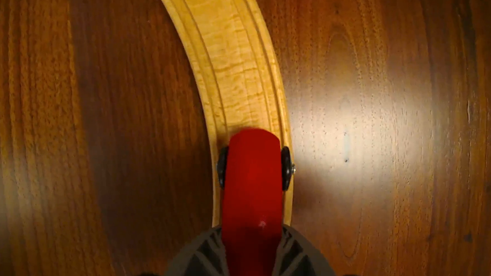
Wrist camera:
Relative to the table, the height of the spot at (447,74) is 0 centimeters.
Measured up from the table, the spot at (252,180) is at 4 centimeters.
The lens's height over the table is 14 centimeters.
